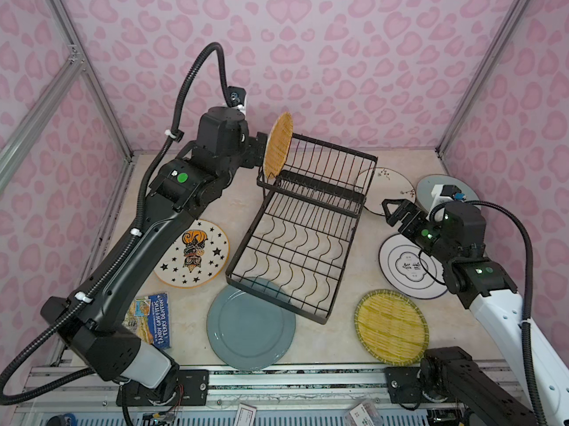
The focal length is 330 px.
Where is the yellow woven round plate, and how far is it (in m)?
(392, 328), 0.823 m
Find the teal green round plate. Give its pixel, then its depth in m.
(259, 336), 0.814 m
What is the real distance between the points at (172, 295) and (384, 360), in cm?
55.6
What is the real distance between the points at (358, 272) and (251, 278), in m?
0.30
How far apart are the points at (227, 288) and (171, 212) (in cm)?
50.3
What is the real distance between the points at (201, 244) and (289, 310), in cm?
32.0
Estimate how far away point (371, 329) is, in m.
0.82
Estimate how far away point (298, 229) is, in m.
0.99
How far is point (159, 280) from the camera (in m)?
0.90
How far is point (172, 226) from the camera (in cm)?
44.7
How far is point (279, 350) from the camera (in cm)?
78.8
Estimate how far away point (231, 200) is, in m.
1.09
